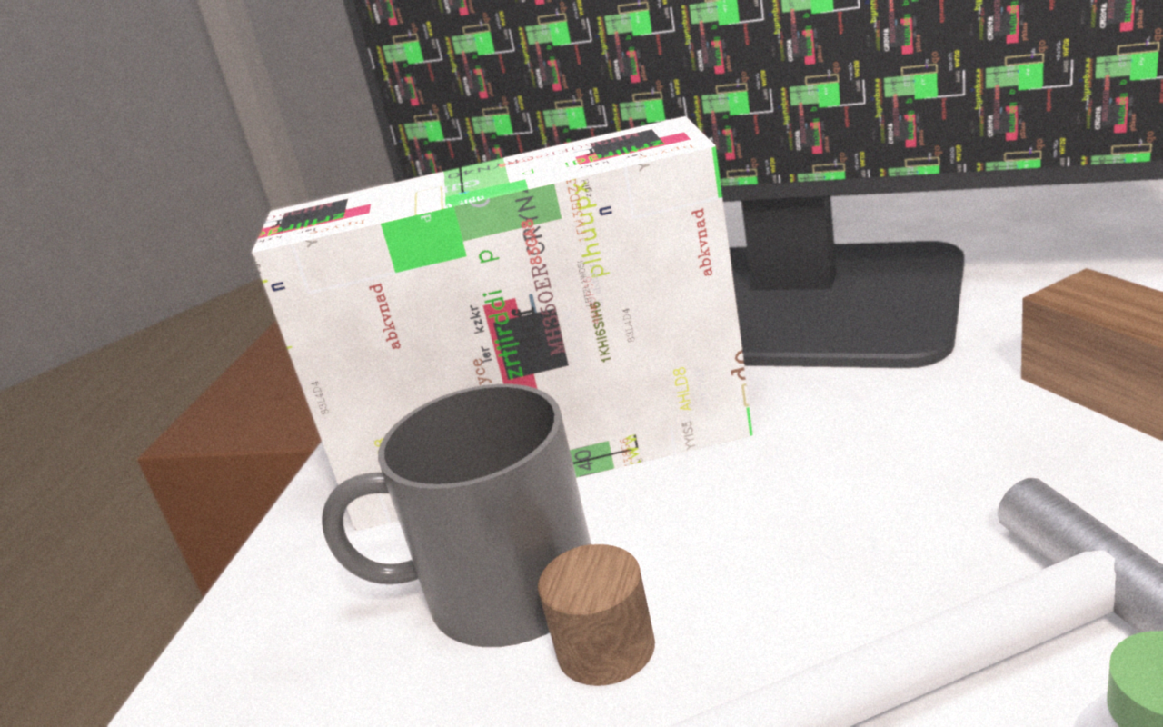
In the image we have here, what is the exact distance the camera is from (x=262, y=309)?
332.6 centimetres

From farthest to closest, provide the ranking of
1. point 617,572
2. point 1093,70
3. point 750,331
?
point 750,331 → point 1093,70 → point 617,572

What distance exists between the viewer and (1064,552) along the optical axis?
0.41 m

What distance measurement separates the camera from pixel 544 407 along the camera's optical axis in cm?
46.7

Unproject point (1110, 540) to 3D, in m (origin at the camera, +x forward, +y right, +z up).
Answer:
(0.401, 0.213, -0.071)

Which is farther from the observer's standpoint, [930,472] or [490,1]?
[490,1]

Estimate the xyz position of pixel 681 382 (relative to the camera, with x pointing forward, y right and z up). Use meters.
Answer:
(0.540, 0.054, -0.010)

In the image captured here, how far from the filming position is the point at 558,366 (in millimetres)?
526

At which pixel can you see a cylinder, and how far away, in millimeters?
[597,614], 401 millimeters

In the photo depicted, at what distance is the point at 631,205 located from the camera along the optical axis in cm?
49.2

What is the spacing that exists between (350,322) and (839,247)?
39.5 centimetres

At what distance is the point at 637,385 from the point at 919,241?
0.986 ft

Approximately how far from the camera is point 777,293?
27.27 inches

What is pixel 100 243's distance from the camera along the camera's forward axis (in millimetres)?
3224

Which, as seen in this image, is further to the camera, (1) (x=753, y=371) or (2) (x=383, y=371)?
(1) (x=753, y=371)

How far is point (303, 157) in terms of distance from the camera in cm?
360.3

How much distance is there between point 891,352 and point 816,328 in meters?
0.06

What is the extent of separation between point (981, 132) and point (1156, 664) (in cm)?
40.3

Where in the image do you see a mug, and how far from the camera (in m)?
[476, 522], 0.419 m
